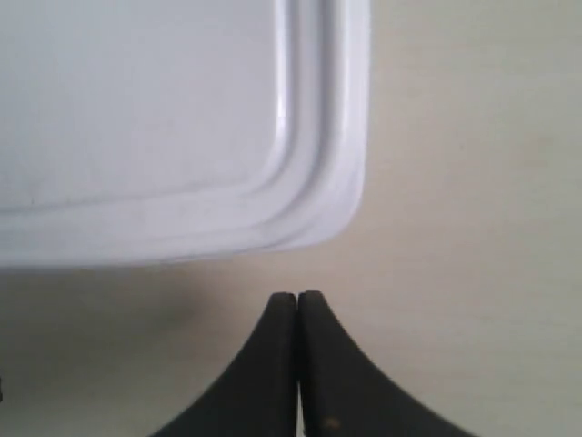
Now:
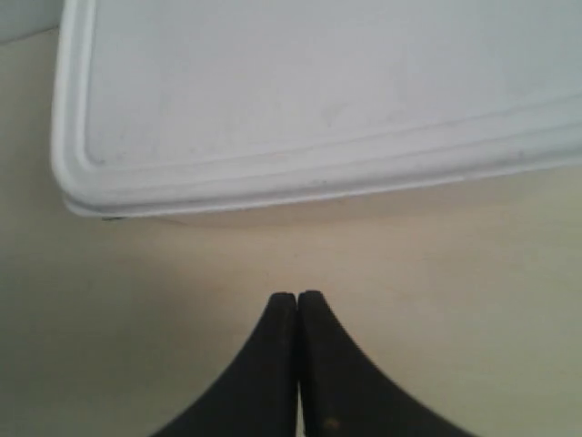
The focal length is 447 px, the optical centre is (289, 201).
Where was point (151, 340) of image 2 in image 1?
out of view
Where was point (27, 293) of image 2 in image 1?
out of view
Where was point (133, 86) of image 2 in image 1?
out of view
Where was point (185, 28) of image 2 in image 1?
out of view
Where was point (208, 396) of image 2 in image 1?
on the gripper
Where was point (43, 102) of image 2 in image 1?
out of view
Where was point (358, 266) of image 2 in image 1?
out of view
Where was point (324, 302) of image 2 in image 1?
on the gripper
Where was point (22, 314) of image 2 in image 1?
out of view
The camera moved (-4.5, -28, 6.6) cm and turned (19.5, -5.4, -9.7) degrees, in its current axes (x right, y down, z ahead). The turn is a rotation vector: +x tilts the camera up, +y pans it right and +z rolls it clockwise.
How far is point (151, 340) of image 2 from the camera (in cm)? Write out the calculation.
Match in image 1: out of view, so can't triangulate
Depth ≈ 21.7 cm
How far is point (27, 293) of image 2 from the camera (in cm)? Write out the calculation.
Match in image 1: out of view, so can't triangulate
Depth ≈ 25.5 cm
